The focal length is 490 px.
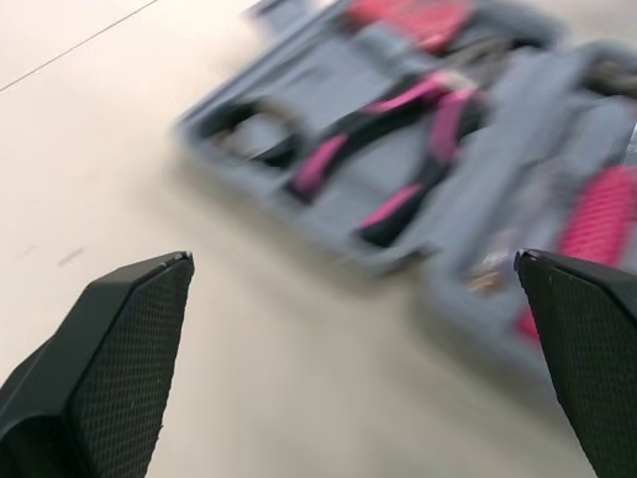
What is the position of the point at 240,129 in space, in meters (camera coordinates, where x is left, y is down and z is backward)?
(0.037, -0.052, -0.230)

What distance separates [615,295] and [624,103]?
0.677ft

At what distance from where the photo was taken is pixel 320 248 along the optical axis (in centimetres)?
20.0

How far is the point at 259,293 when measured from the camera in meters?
0.19

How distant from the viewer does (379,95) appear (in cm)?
23.9

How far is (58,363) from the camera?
0.06 meters

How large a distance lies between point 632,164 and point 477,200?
0.08 m

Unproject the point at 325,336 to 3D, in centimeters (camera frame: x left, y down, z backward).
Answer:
(-0.2, 3.6, -17.9)

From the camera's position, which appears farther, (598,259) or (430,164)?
(430,164)

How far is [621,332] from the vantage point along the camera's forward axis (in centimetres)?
6.9

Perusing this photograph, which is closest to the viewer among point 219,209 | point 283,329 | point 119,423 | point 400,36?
point 119,423

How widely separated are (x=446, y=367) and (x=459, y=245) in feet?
0.15

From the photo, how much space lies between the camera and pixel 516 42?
269mm

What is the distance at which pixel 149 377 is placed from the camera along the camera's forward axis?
7.8cm

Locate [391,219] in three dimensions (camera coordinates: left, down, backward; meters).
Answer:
(-0.030, -0.008, -0.197)

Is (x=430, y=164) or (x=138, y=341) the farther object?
(x=430, y=164)

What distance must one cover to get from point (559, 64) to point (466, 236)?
0.426 feet

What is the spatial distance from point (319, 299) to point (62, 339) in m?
0.13

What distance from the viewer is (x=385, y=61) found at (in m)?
0.25

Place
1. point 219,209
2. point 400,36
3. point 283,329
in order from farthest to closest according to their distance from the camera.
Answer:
point 400,36, point 219,209, point 283,329

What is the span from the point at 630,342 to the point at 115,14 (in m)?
0.34

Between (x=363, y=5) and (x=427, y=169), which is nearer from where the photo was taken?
(x=427, y=169)

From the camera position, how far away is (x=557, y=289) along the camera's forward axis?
3.45 inches
